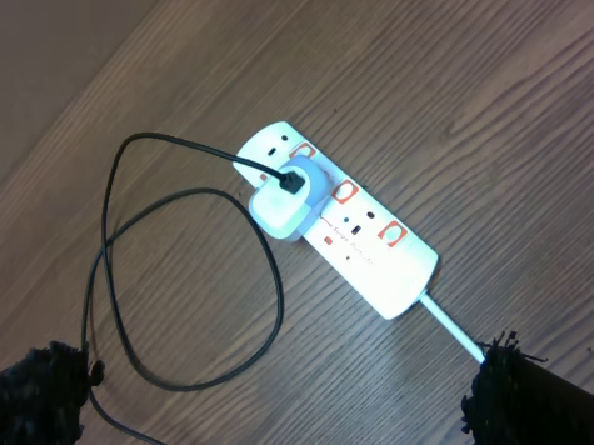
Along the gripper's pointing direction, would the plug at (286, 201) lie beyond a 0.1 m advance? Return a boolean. true
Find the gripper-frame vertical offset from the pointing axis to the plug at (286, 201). 0.053 m down
